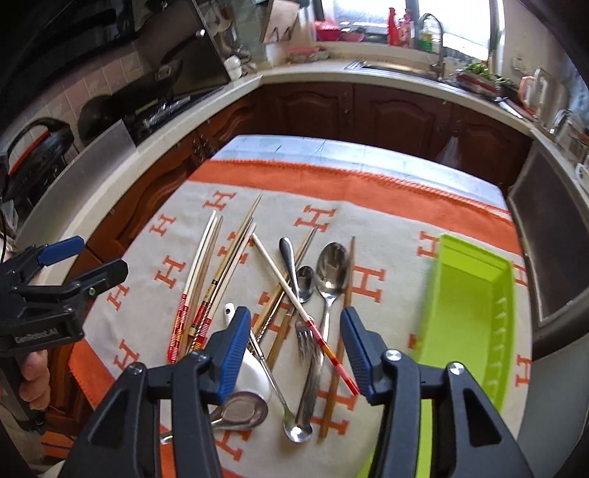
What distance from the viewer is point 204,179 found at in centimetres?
41.6

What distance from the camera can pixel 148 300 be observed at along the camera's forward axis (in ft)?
0.877

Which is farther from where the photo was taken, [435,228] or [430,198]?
[430,198]

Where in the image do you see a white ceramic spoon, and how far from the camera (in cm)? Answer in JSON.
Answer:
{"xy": [254, 371], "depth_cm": 19.1}

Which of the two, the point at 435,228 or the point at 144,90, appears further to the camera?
the point at 144,90

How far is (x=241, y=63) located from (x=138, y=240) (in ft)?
2.896

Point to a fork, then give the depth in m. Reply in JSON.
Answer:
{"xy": [307, 346], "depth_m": 0.216}

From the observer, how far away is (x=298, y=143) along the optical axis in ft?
1.502

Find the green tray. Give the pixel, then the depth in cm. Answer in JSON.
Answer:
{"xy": [475, 316], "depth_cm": 19.9}

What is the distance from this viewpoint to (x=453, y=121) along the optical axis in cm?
54.7

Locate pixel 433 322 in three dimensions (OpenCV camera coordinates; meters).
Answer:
(0.154, 0.077, 0.208)

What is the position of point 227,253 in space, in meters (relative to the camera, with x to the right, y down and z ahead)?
(-0.091, 0.001, 0.293)

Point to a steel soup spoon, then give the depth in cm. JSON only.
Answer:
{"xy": [243, 408], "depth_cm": 17.5}

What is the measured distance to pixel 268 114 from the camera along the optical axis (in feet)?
2.616

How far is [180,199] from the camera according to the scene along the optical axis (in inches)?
15.25

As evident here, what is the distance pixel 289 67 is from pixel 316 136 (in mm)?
357

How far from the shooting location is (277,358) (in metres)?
0.213

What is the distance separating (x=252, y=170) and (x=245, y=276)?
232 mm

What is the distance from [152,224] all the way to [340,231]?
0.335 m

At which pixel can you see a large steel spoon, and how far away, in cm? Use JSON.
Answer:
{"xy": [331, 272], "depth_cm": 24.6}

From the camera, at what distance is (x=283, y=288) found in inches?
10.06

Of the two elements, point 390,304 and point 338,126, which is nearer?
point 390,304
